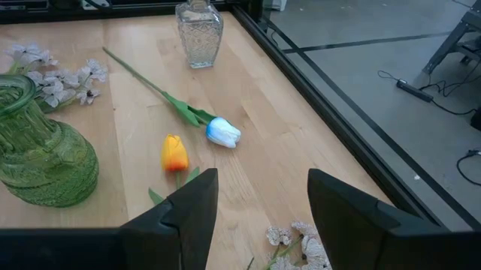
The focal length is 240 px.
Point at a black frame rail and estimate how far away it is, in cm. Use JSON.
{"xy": [316, 89], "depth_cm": 40.6}
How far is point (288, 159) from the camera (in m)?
0.33
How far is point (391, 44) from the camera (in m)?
2.55
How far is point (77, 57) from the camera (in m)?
0.43
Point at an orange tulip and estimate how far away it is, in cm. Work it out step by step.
Pixel: (174, 152)
Endpoints: (175, 135), (175, 171)
Size in the image = 171 - 135 = 36 px
Actual size: about 4.2 cm
Distance from the camera = focal length * actual size / size in the image = 240 * 4.2 / 36 = 28.0 cm
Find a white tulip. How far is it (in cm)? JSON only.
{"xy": [224, 131], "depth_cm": 31.6}
